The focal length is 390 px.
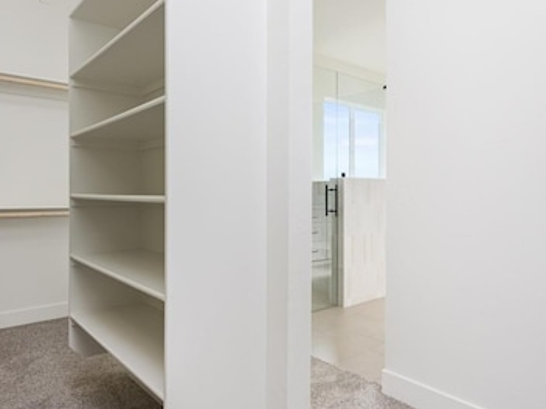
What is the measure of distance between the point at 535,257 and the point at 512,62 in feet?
2.57

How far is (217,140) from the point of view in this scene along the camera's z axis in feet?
3.86

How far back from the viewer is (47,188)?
3068mm

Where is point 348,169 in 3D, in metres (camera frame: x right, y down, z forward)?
(0.83, -0.39, 4.41)

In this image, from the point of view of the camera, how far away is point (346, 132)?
4421mm

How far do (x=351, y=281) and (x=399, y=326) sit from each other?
1.75 meters

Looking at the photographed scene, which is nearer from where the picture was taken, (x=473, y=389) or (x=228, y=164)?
(x=228, y=164)

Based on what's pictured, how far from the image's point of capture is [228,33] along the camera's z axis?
3.94ft

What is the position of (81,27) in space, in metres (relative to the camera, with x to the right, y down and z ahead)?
(-0.99, -0.92, 1.99)

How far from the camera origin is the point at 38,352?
2.47 meters

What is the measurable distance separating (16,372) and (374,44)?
14.2ft

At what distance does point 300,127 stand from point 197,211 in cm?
43

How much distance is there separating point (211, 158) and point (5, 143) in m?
2.53

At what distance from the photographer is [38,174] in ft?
9.93

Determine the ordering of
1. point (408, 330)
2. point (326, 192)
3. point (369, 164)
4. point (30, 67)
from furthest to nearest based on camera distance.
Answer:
point (369, 164), point (326, 192), point (30, 67), point (408, 330)

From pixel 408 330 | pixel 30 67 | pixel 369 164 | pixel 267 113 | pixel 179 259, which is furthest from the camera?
pixel 369 164

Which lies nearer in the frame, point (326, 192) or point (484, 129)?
point (484, 129)

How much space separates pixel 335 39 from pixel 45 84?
9.36 feet

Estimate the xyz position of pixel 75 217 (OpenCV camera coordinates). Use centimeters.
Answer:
(-103, 7, 200)

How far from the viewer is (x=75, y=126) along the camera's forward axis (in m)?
1.98

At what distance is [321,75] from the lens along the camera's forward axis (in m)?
4.29

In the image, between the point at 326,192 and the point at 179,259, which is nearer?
the point at 179,259

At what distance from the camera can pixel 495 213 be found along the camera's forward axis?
5.45 ft
